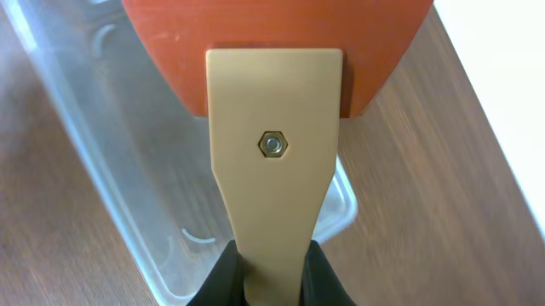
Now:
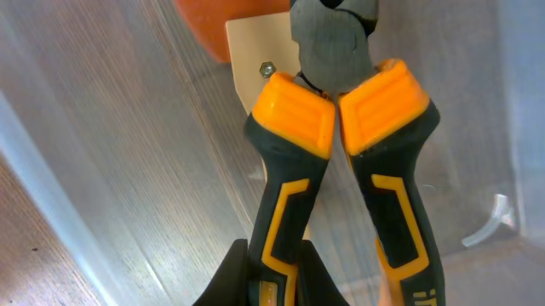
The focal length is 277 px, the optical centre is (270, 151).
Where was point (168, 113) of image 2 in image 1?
[106, 150]
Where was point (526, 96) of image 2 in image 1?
hidden
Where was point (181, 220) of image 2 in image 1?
[110, 213]
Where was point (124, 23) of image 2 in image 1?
[86, 107]
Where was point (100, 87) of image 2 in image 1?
[68, 138]
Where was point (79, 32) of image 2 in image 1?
[60, 112]
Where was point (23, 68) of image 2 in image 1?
[23, 130]
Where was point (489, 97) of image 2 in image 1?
hidden
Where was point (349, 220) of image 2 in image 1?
[211, 204]
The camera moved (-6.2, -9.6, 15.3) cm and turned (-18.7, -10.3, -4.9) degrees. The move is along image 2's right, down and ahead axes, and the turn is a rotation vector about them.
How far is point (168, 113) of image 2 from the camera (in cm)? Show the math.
Same point in image 1: (106, 150)
Lens distortion: small
Corrected for the turn = (106, 150) rotated by (18.7, 10.3, 4.9) degrees = (164, 48)
Parallax in y = 48 - 113 = -65 px
Pixels from centre = 48 - 151 = -103 px
Depth = (focal length * move down - pixels from centre * move ahead) / parallax = (277 * (-9.6) - (-103) * 15.3) / (-65) = (-2659.2 - (-1575.9)) / (-65) = -1083.3 / (-65) = 16.7 cm
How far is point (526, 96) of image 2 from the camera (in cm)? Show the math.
Same point in image 1: hidden, so can't triangulate
Depth by eye ≈ 15.5 cm
